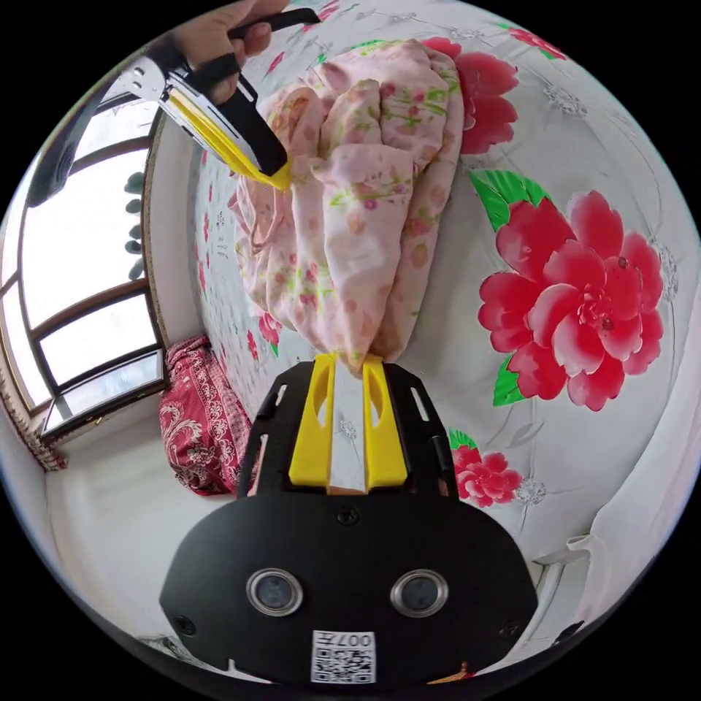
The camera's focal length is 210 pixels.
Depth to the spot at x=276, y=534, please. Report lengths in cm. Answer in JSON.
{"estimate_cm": 4}
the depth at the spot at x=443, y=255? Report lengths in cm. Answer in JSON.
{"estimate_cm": 11}
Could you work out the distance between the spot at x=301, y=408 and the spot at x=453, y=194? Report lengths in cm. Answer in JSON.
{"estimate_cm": 14}
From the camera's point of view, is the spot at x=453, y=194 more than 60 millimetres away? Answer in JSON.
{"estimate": true}
